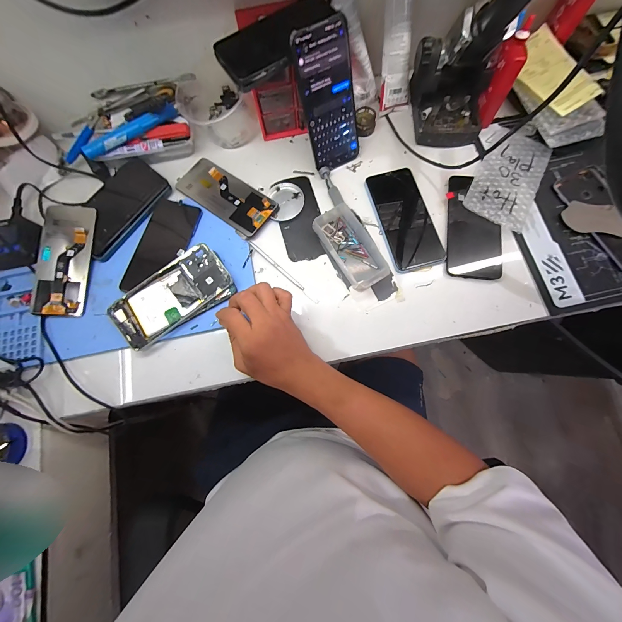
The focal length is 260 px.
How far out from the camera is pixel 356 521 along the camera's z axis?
0.882 feet

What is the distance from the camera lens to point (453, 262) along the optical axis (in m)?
0.39

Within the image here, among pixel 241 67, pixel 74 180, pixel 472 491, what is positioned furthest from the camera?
pixel 74 180

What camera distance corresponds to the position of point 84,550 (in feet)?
1.27

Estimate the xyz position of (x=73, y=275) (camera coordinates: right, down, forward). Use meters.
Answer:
(-0.342, -0.051, 0.381)

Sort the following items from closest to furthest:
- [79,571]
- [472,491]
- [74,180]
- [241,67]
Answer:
[472,491], [241,67], [79,571], [74,180]

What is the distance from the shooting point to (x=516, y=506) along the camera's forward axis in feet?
0.78

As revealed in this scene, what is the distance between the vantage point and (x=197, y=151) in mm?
449

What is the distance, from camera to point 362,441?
12.59 inches

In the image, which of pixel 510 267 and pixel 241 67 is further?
pixel 510 267

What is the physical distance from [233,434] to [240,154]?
20.61 inches

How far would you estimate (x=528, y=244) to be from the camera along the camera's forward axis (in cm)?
39.7

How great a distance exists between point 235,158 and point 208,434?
0.52 m

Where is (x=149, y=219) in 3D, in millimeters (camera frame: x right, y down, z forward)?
(-249, -141, 409)

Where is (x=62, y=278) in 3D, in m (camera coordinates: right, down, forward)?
(-0.355, -0.047, 0.378)

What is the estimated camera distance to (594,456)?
0.98 meters

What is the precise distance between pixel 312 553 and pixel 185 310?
1.011 ft

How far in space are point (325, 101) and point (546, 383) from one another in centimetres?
129.1

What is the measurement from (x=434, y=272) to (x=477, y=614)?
34.4 centimetres

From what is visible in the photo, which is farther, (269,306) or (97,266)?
(97,266)

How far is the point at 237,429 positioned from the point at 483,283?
51.5 centimetres

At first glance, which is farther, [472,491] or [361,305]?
[361,305]

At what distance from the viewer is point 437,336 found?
37.1cm
